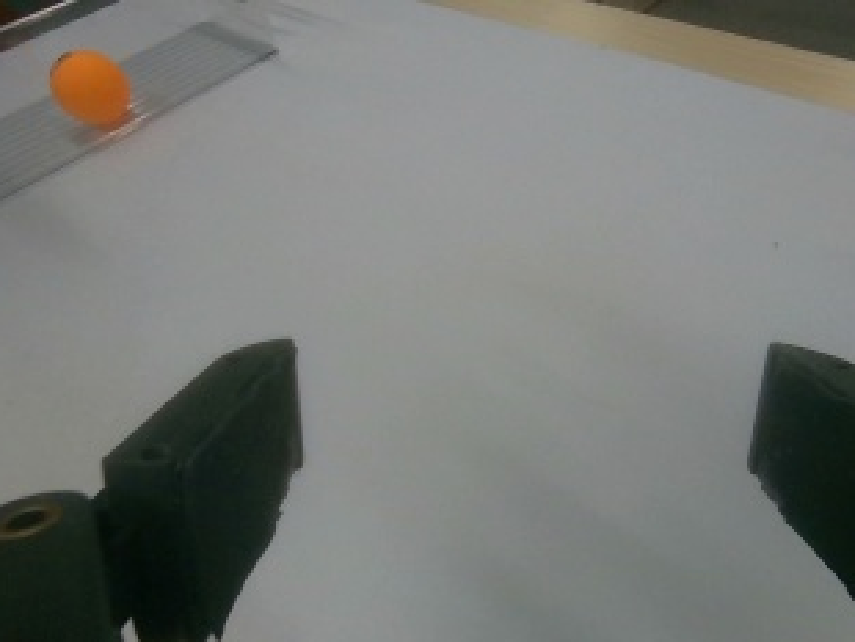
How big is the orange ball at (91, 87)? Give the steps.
Actual size ~ 4.1 cm
Endpoints: (91, 50), (91, 125)
Size in the image = 125 - 50 = 75 px
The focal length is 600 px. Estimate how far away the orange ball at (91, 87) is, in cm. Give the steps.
Distance from the camera = focal length * actual size / size in the image = 600 * 4.1 / 75 = 32.8 cm
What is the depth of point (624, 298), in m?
0.244
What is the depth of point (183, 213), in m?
0.306
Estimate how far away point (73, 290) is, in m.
0.276
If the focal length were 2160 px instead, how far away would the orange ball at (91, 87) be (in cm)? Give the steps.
Distance from the camera = focal length * actual size / size in the image = 2160 * 4.1 / 75 = 118.1 cm
